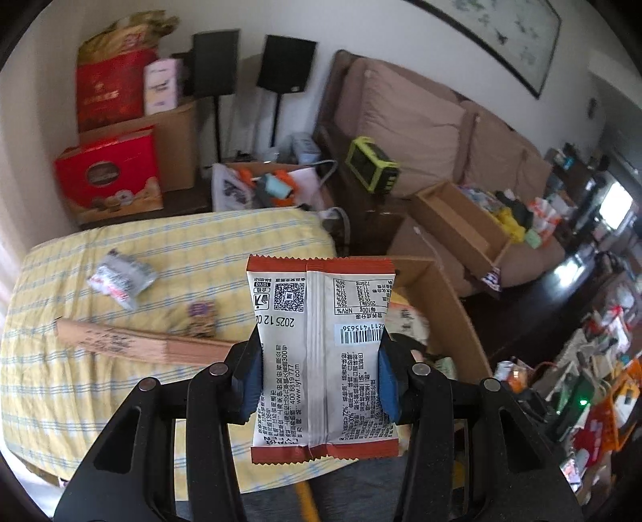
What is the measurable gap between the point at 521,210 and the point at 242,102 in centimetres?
147.9

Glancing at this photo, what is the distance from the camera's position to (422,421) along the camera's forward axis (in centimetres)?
5.1

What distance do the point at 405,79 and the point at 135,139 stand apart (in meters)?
0.955

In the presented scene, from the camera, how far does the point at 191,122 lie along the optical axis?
593mm

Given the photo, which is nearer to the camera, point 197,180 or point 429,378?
point 429,378

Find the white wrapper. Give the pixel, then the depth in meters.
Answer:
(321,353), 0.091 meters

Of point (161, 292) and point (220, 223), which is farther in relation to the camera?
point (220, 223)

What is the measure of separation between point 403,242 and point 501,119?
1455 millimetres

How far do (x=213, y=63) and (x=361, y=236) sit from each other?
67.1 centimetres

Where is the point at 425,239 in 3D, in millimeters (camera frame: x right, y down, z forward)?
(354, -62, 770)

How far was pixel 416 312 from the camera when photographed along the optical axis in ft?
1.904

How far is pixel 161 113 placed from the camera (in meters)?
0.499

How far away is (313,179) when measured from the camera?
2.671ft

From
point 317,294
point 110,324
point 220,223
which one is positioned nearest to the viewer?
point 317,294

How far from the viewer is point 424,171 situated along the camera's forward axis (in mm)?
892

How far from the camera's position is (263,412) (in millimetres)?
81

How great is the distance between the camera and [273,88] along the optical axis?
2.380 ft

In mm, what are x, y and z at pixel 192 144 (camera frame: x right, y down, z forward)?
(-400, -361, 652)
